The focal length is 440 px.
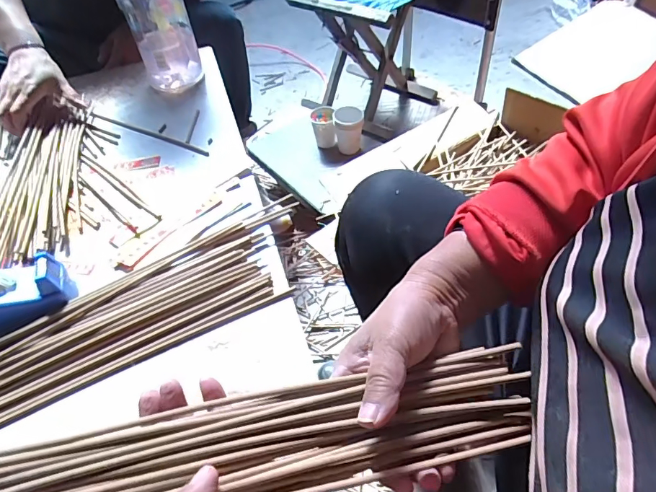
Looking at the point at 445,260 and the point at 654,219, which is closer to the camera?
the point at 654,219

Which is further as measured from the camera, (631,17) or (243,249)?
(631,17)

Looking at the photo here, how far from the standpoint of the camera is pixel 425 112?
1159 mm

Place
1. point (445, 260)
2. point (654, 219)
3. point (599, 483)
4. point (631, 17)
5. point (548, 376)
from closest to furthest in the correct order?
point (599, 483)
point (654, 219)
point (548, 376)
point (445, 260)
point (631, 17)

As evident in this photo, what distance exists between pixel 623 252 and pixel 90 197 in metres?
0.561

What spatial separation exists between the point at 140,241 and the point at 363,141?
72.9cm

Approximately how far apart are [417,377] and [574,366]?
3.62 inches

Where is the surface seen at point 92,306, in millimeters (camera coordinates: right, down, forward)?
(-229, 58, 427)

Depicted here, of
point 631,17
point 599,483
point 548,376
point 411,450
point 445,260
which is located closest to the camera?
point 599,483

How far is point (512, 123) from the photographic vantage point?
88.8cm

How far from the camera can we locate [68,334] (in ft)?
1.340

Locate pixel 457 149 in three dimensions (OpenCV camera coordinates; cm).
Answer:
(26.0, -19.4, 89.2)

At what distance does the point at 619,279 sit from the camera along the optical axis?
21.5 cm

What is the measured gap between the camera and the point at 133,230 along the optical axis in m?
0.501

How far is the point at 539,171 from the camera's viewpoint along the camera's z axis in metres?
0.335

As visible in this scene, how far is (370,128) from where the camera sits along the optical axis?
3.591ft

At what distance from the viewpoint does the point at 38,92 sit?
636 mm

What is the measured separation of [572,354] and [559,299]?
1.25 inches

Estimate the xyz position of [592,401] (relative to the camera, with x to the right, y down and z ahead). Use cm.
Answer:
(12.0, 7.0, 20.3)

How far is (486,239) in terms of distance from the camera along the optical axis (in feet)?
1.032

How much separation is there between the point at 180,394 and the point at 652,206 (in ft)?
0.922

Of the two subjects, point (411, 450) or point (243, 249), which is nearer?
point (411, 450)
